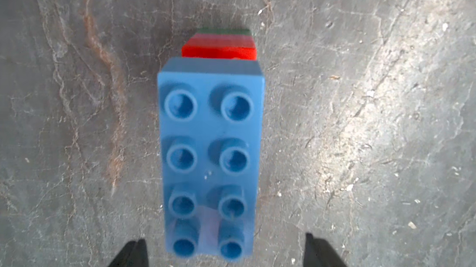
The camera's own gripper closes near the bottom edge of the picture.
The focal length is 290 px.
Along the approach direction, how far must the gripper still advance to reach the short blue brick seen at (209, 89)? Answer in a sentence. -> Depth-wise, along the approach, the short blue brick seen at (209, 89) lies in front of the fingers by 0.6 in.
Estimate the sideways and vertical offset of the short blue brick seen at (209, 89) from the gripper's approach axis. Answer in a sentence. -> In the end effector's frame, pointing the fingers straight at the short blue brick seen at (209, 89) calls for a shift of 0.1 in left and 2.0 in up.
